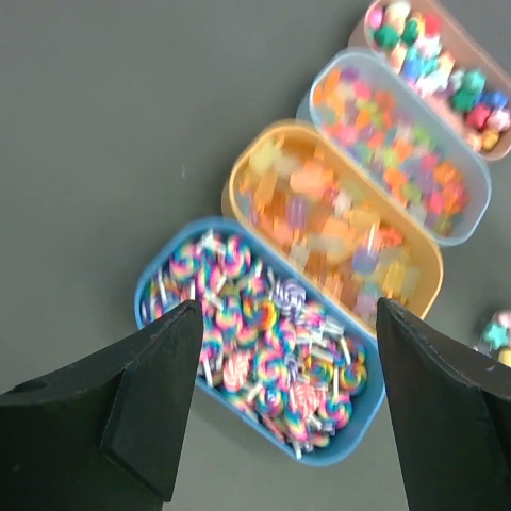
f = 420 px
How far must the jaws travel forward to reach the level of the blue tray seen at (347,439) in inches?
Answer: about 0.4 in
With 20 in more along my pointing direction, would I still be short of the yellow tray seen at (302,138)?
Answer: no
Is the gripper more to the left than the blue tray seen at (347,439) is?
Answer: yes
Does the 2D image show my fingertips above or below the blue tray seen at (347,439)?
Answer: above
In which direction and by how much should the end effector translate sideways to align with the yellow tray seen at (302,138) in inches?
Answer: right: 0.4 in
